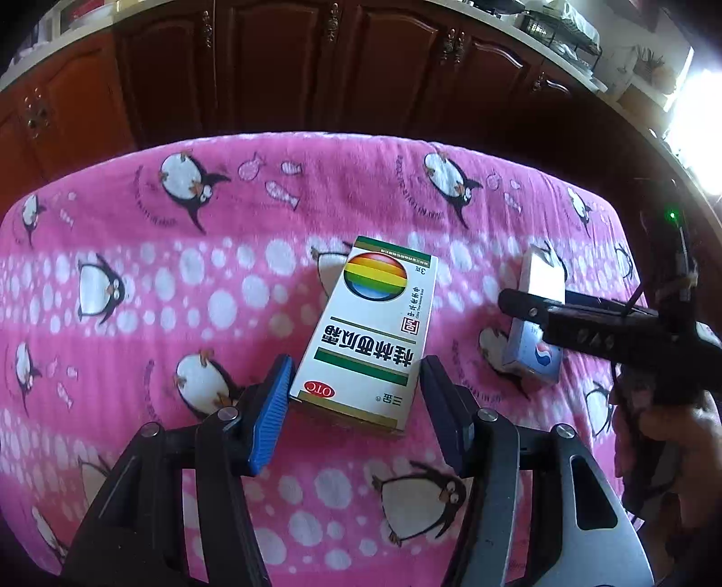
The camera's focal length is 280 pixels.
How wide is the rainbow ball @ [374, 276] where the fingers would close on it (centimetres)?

Approx. 3.1cm.

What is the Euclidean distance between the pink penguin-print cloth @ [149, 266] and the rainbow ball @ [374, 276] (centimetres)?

Approx. 15.4cm.

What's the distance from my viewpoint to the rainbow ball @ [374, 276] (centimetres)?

Approx. 13.7cm.

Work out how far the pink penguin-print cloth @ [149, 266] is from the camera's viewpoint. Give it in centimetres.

Approx. 15.3cm.

